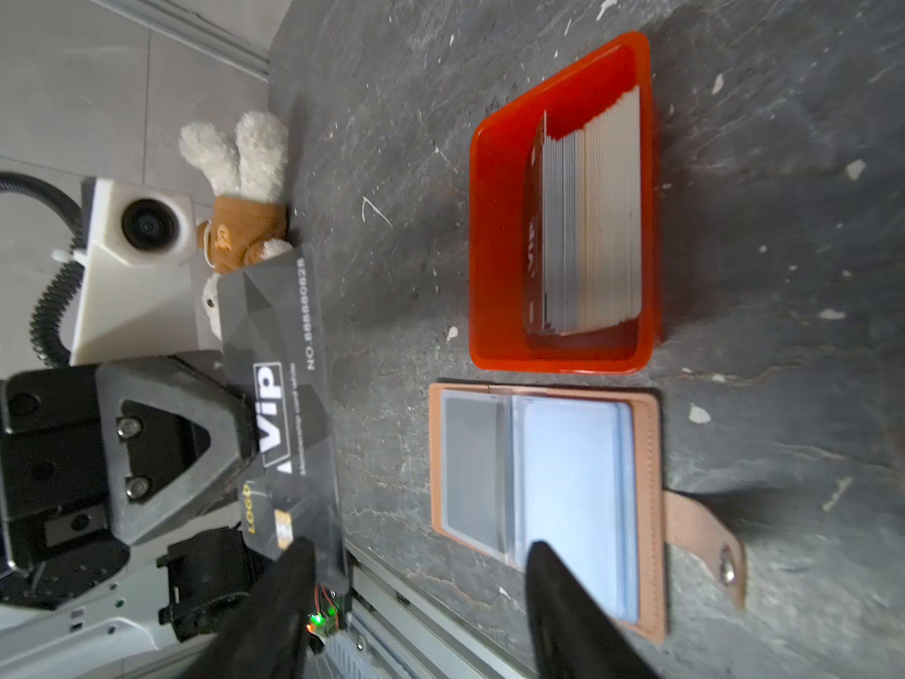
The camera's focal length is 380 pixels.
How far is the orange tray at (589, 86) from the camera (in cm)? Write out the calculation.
Real span ≈ 13.2 cm
Edge pixels: (565, 69), (565, 372)
Span in the image = 372 − 69 = 303 px
Distance from the camera = focal length × real span / span in the image = 380 × 13.2 / 303 = 16.6 cm
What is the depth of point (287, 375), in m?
0.107
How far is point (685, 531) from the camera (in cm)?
16.7
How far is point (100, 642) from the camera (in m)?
0.316
